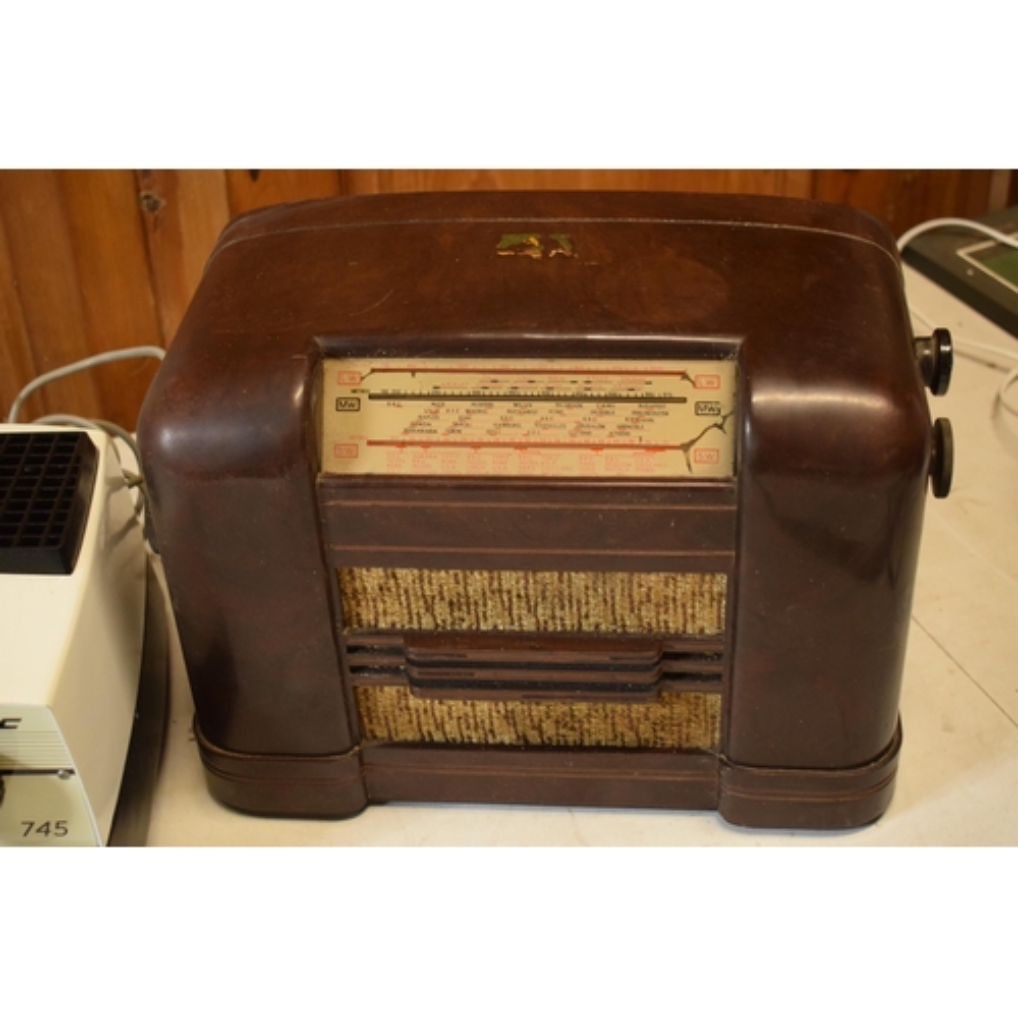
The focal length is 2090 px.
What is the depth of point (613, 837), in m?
1.12
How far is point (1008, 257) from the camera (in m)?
1.51
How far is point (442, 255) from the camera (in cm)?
107.7
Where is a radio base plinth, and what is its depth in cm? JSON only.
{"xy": [550, 780], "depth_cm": 112.3}
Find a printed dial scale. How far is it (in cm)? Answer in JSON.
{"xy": [526, 416], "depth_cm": 101.4}
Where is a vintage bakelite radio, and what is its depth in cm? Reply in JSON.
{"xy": [550, 503], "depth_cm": 101.4}
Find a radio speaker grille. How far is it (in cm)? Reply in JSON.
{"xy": [532, 601], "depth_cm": 106.2}
